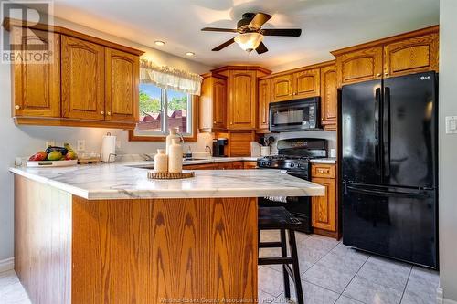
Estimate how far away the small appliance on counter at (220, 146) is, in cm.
414.8
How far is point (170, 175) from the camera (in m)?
1.317
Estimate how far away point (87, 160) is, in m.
2.568
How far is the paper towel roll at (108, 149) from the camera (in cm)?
278.5
